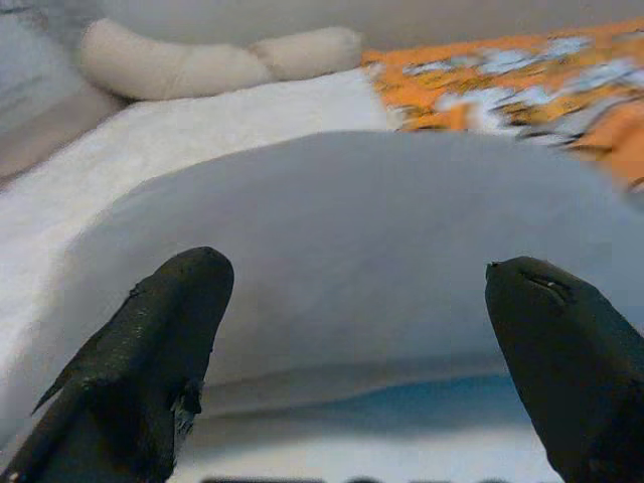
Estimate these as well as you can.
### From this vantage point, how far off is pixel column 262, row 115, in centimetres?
88 centimetres

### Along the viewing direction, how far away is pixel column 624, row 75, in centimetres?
74 centimetres

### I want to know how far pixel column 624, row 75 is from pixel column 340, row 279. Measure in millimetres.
817 millimetres

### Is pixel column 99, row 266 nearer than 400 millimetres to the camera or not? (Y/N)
Y

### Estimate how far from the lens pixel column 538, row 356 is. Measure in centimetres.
8 centimetres

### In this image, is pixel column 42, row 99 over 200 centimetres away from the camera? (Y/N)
N

